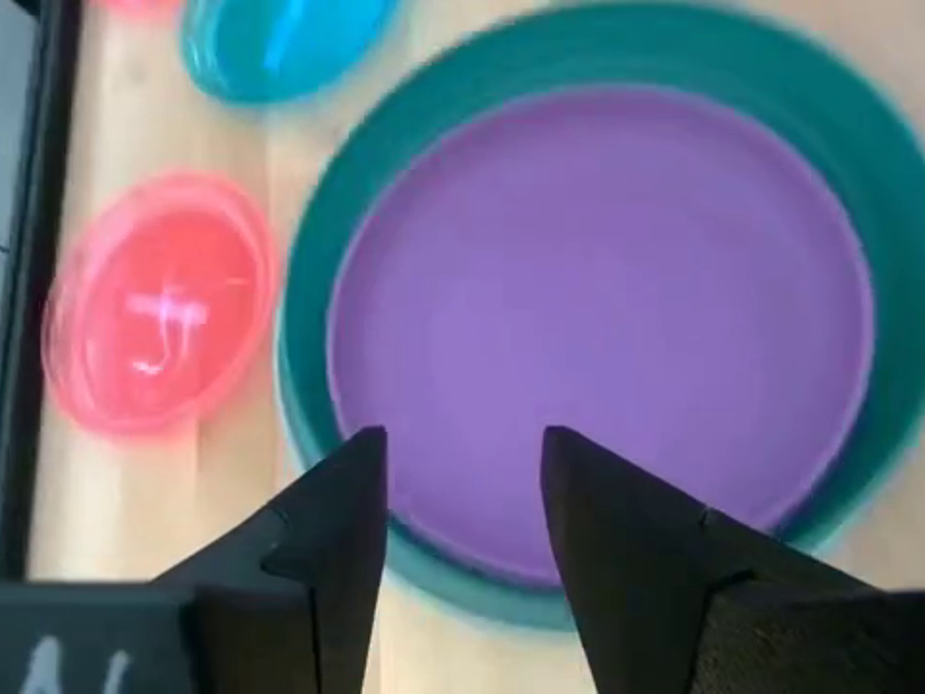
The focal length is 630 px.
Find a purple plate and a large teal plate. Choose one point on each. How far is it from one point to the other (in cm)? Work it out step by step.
Purple plate: pixel (606, 276), depth: about 26.1 cm
Large teal plate: pixel (712, 51), depth: about 25.7 cm
Difference across the image: about 10.3 cm
Depth difference = 26.1 - 25.7 = 0.4 cm
Distance = sqrt(difference across the image^2 + depth difference^2) = sqrt(10.3^2 + 0.4^2) = 10.3 cm
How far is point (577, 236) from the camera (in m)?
0.27
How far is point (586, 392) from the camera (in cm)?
25.0
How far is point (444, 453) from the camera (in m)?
0.25
